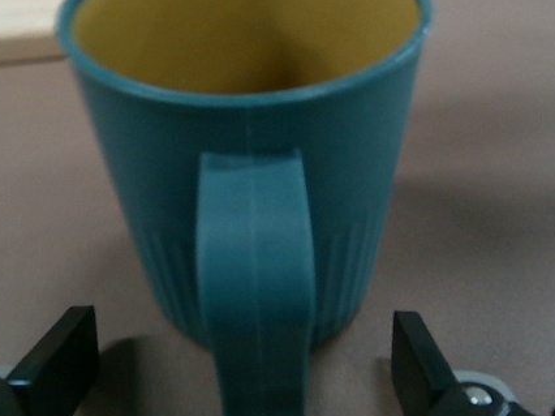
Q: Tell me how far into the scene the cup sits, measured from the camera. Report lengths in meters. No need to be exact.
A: 0.16
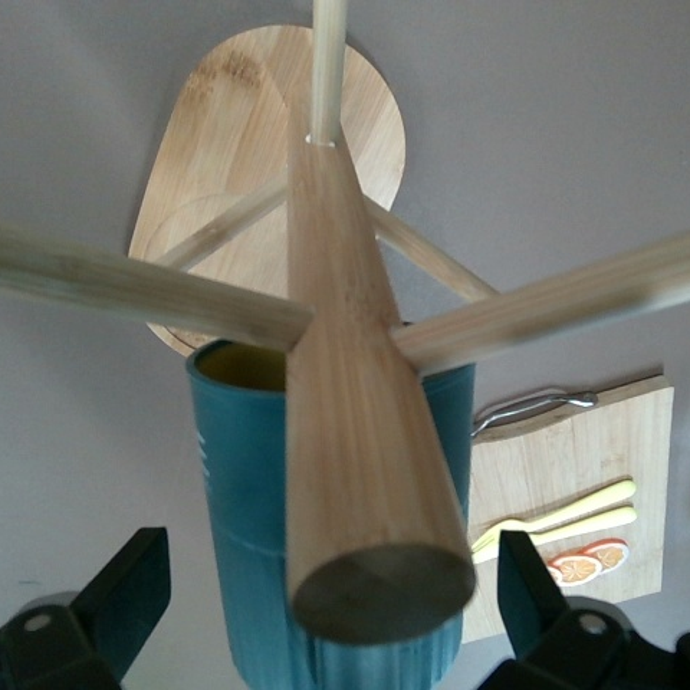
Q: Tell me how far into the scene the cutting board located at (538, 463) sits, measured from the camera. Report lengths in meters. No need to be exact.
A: 0.48
